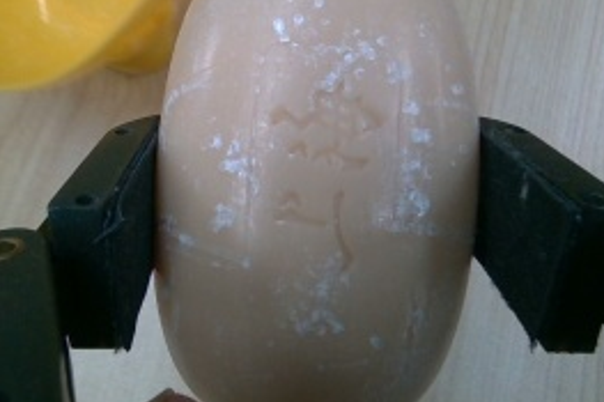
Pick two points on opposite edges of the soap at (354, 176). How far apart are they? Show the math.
Physical size ≈ 5.2 cm
Edge pixels: (159, 176), (476, 176)
Size in the image = 476 − 159 = 317 px
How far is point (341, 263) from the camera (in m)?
0.07
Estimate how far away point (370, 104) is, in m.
0.07
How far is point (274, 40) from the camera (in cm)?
7.5
